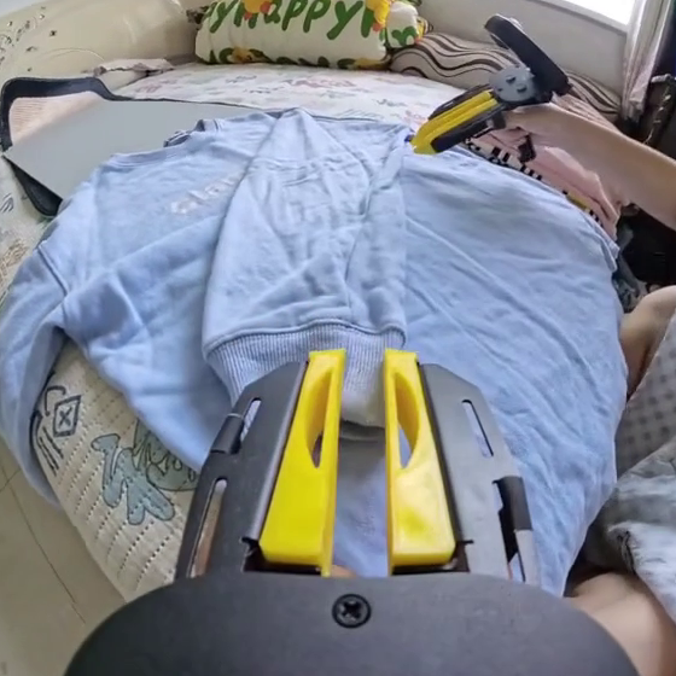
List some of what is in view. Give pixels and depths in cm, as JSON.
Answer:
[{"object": "light blue long sleeve", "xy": [501, 273], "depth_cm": 32.4}]

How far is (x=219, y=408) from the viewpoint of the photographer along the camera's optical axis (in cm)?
22.1

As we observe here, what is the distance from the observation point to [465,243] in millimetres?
354

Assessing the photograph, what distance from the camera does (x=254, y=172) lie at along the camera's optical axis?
44.0cm

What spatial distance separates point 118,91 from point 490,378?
195.2cm

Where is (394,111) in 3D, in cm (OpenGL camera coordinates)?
(14.0, 59.8, -77.4)

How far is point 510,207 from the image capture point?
1.393 feet

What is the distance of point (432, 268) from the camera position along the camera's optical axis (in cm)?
32.0

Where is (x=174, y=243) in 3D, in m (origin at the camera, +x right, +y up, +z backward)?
(-0.164, 0.094, -0.311)

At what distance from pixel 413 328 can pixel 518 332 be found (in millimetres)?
97

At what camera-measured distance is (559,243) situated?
0.378 m

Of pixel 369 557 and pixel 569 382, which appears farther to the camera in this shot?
pixel 569 382

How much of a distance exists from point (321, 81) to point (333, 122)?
2.196ft

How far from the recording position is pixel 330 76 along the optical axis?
1132 mm

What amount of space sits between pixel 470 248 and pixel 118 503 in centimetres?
40.0

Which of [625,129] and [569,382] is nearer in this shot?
[569,382]

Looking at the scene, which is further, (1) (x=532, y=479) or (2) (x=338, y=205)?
(2) (x=338, y=205)

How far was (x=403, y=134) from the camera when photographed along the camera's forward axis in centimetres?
56.3
